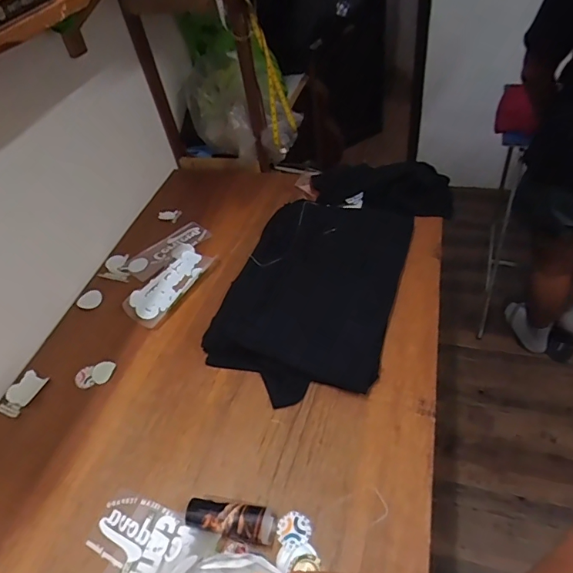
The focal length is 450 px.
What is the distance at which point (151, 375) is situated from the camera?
37.97 inches

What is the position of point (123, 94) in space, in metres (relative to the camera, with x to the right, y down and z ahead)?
(-0.472, -0.557, 1.319)

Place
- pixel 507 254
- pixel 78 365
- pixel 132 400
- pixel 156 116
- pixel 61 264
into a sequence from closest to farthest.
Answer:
pixel 132 400 → pixel 78 365 → pixel 61 264 → pixel 156 116 → pixel 507 254

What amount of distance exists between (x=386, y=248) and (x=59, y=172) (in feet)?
2.96

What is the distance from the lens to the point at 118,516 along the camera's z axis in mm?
786

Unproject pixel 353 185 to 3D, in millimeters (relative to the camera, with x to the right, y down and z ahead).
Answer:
(211, -318, 1439)

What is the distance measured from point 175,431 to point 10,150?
83.7cm

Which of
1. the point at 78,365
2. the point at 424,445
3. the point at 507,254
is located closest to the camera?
the point at 424,445

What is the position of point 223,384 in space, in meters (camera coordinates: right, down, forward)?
(-0.133, 0.207, 0.961)

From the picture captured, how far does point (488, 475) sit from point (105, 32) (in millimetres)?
1773

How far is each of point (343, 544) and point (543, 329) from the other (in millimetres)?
1450

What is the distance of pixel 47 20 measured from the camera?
2.116 ft

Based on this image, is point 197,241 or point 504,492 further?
point 504,492

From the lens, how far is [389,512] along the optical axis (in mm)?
750

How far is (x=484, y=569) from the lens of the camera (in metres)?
1.34

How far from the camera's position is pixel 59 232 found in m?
1.21

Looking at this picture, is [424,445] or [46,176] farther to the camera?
[46,176]

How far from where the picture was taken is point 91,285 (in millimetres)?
1201

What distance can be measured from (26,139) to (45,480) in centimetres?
83.4

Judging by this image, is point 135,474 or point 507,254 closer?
point 135,474

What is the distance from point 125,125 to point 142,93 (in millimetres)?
108

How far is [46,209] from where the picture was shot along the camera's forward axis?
47.63 inches

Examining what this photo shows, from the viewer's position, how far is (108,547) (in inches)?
29.64
